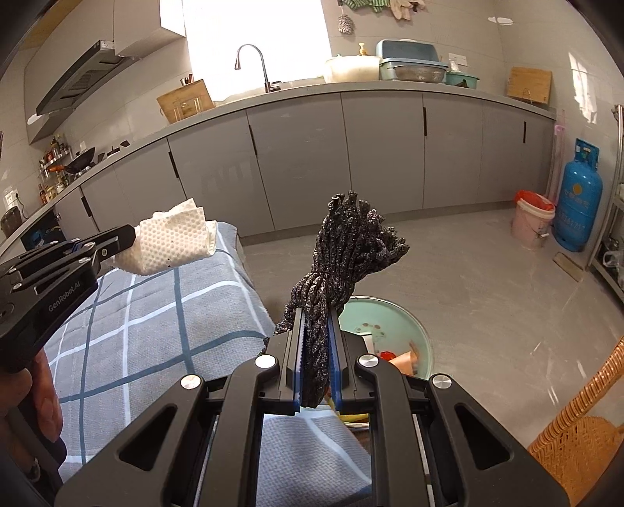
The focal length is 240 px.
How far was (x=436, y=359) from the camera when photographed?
2.110 ft

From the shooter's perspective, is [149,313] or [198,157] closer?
[149,313]

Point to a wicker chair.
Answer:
(585,425)

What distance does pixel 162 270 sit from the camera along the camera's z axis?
0.160 metres

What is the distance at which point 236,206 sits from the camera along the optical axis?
117.5cm

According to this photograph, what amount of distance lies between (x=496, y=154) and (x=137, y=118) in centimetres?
246.0

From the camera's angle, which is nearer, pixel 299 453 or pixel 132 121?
pixel 299 453

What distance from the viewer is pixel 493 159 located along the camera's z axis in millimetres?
1042

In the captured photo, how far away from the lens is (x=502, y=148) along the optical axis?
99.5cm

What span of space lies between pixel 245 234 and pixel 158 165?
2.028 feet

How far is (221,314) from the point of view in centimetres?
28.2

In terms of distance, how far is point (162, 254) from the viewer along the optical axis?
156 mm

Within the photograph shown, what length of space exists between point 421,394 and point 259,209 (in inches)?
47.42

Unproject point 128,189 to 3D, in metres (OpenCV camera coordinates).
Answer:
(-1.052, -0.380, 1.038)

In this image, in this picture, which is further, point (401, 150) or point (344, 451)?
point (401, 150)

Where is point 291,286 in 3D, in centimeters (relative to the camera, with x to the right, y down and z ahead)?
(-9.0, 12.9, 102.6)

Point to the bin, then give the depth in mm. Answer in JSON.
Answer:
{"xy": [390, 316], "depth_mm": 390}

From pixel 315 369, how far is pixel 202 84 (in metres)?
1.645

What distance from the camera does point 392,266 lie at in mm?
1027
